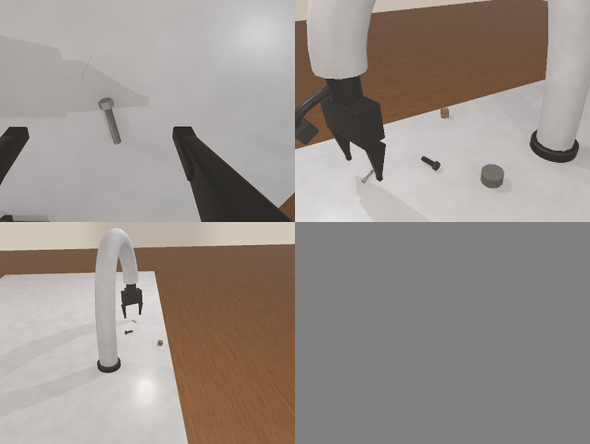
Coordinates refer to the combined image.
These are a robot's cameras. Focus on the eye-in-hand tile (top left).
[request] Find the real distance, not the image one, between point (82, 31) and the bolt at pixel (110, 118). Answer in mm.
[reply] 51 mm
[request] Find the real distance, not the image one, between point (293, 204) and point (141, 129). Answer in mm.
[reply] 1207 mm
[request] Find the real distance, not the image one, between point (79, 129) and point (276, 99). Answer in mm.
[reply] 122 mm
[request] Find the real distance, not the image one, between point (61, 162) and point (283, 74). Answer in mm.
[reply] 148 mm
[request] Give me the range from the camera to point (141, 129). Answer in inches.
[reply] 6.1 in
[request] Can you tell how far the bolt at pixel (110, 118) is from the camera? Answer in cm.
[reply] 14.2 cm
